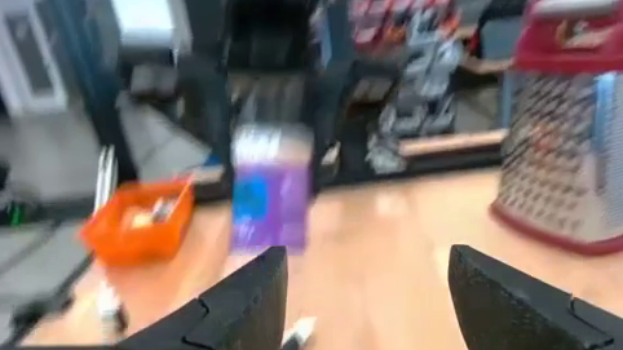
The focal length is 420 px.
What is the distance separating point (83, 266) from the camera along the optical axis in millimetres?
541

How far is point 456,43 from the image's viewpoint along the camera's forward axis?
6.879 ft

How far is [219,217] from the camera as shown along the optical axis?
2.038ft

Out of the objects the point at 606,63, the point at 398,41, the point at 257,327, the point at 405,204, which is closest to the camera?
the point at 257,327

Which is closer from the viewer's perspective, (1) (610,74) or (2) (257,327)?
(2) (257,327)

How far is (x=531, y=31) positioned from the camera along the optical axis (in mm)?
434

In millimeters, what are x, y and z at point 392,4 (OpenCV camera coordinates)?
(404, -846, 2088)

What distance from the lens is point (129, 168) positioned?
656mm

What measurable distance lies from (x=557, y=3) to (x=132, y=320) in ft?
1.742

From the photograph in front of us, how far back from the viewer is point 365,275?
43.1 cm

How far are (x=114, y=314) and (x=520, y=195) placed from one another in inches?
17.31

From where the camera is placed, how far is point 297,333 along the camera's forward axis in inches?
13.60

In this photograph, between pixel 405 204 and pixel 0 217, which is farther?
pixel 0 217

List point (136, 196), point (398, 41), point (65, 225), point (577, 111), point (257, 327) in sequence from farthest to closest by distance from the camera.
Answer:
point (398, 41), point (65, 225), point (136, 196), point (577, 111), point (257, 327)

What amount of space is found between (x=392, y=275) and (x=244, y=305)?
0.374m

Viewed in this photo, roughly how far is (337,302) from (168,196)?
341 millimetres

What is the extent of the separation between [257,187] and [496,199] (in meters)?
0.376

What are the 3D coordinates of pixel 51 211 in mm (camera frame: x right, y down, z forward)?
(-432, 61, 704)

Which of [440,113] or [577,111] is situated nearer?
[577,111]

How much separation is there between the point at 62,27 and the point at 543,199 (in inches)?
25.06

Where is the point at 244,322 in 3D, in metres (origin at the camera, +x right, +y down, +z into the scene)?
(-0.011, 0.024, 0.069)

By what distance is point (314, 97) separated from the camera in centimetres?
26.4

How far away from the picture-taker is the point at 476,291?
3.44 inches
